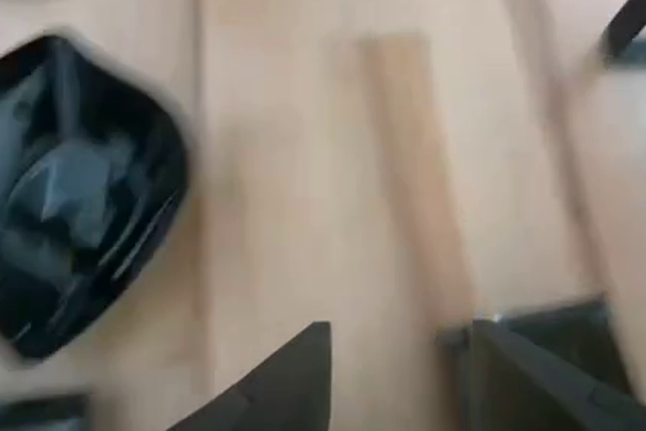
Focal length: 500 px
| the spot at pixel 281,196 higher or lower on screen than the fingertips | higher |
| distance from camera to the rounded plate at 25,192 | 14.7 cm |
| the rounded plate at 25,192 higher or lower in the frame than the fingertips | higher |
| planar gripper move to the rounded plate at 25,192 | 11.0 cm left, 2.2 cm up |
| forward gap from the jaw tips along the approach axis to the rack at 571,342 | 4.9 cm |
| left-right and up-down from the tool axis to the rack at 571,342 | 6.0 cm right, 2.9 cm down |
